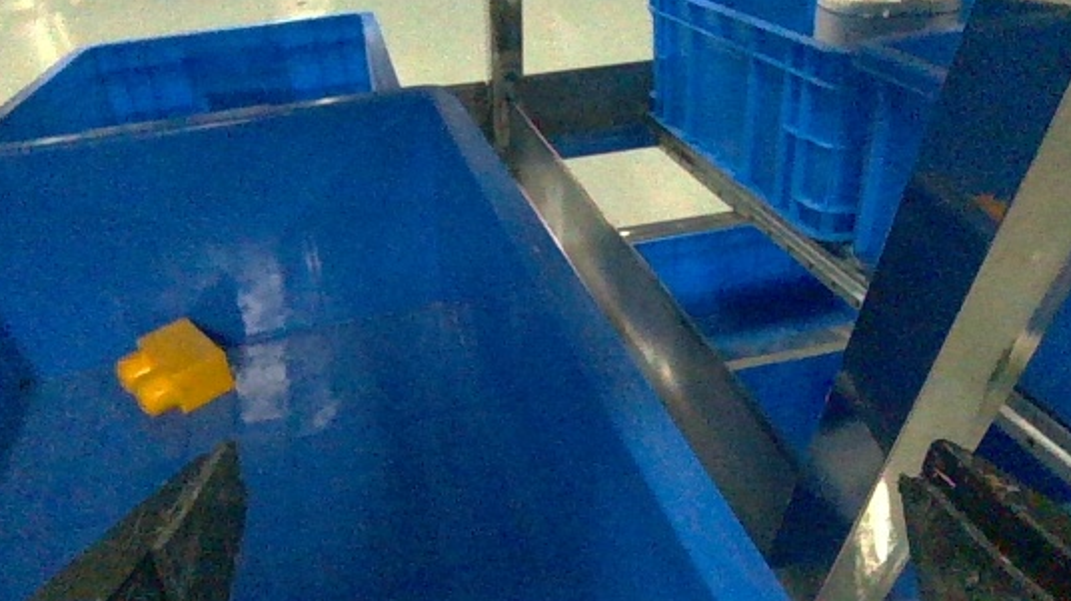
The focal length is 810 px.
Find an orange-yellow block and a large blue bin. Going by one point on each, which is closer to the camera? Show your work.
Orange-yellow block: pixel (178, 368), depth: about 51.8 cm
Large blue bin: pixel (280, 62), depth: about 91.3 cm
Comparison: 51.8 < 91.3
Closer to the camera: orange-yellow block
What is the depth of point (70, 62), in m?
0.811
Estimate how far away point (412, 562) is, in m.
0.423
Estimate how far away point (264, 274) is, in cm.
56.5
